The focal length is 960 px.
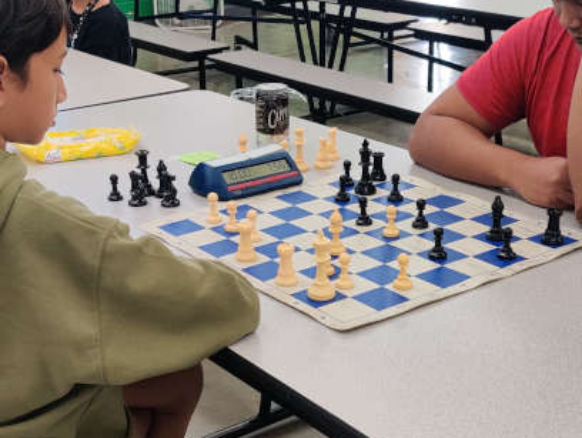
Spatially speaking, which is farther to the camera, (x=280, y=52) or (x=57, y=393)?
(x=280, y=52)

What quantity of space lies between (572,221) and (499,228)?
171mm

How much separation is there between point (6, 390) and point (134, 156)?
1031 millimetres

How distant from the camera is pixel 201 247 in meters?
1.61

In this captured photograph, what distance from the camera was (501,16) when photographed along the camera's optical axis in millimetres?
3973

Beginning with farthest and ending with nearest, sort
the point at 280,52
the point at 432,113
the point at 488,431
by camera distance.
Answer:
the point at 280,52 → the point at 432,113 → the point at 488,431

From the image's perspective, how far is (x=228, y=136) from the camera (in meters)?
2.27

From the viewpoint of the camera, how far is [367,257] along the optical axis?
5.13 feet

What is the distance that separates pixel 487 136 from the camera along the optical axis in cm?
203

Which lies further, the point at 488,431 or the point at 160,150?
the point at 160,150

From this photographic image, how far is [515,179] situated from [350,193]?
0.31 m

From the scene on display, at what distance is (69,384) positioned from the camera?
3.93 feet

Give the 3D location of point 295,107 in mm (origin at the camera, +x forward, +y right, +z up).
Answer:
(5609, 31, 655)

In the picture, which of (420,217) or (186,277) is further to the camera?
(420,217)

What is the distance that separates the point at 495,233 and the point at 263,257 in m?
0.40

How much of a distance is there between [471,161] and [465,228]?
0.76 ft

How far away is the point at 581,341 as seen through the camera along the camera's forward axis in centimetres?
130

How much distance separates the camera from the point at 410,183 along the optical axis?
1.92m

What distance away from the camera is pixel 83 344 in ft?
3.86

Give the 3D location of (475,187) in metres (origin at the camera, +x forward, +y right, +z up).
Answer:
(1.89, 0.37, 0.06)

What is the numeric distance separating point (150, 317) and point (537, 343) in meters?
0.52

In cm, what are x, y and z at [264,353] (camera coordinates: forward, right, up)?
(128, -3, -18)

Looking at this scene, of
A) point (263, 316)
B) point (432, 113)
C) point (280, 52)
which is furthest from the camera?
point (280, 52)
